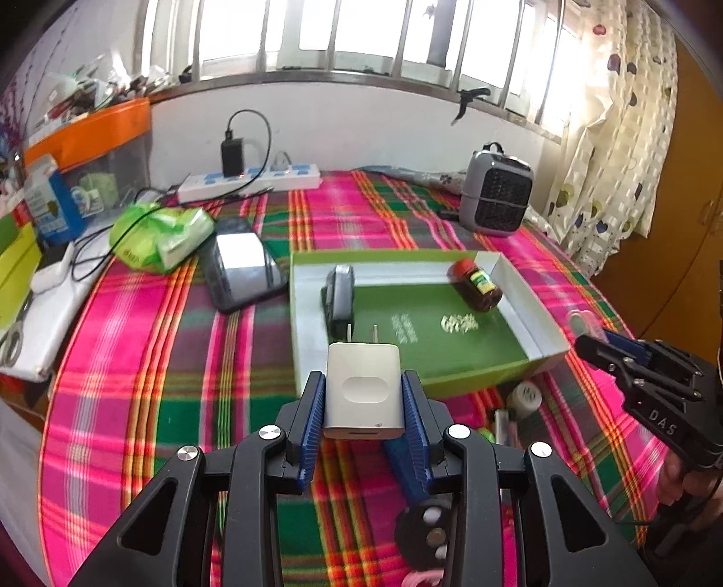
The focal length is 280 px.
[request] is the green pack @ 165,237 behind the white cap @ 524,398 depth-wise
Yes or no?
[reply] Yes.
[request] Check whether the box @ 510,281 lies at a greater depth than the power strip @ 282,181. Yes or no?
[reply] No.
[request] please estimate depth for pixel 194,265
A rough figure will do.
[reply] 27 centimetres.
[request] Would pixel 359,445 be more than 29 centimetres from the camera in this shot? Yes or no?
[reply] No.
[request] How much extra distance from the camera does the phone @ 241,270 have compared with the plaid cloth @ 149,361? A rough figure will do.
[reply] 8 centimetres.
